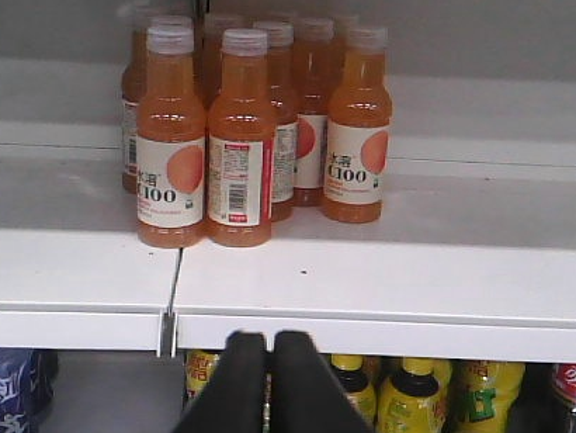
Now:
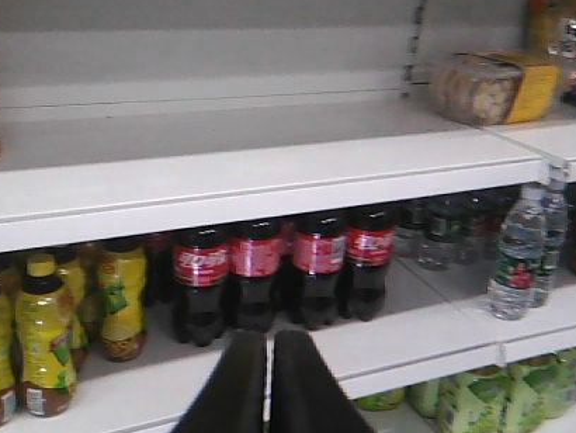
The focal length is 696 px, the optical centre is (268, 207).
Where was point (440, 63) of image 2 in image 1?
out of view
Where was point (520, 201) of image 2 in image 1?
out of view
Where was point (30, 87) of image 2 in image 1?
[406, 138]
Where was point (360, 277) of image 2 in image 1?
out of view
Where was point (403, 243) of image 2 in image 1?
out of view
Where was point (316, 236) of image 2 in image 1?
out of view
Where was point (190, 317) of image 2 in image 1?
out of view
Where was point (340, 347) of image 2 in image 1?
out of view
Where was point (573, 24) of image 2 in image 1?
out of view
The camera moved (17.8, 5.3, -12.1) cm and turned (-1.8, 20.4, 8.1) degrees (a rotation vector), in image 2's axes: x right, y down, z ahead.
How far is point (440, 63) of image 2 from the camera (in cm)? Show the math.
Same point in image 1: out of view, so can't triangulate
Depth by eye ≈ 112.1 cm
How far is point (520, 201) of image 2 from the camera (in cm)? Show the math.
Same point in image 1: out of view, so can't triangulate
Depth by eye ≈ 105.0 cm
